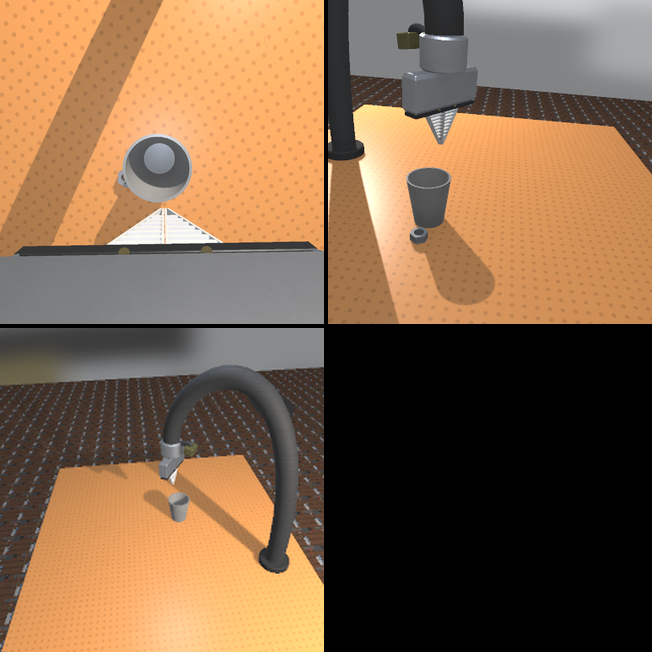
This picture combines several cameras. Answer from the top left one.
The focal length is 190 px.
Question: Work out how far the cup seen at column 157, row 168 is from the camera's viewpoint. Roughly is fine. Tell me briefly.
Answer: The camera is 29 centimetres from the cup seen at column 157, row 168.

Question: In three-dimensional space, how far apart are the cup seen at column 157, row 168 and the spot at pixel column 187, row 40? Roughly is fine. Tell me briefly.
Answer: Just about 18 centimetres.

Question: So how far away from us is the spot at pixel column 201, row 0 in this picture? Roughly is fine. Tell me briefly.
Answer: 26 centimetres.

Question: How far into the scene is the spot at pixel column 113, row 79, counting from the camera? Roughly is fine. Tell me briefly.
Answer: Roughly 27 centimetres.

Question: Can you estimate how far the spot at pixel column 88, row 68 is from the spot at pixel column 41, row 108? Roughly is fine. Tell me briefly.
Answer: 9 centimetres

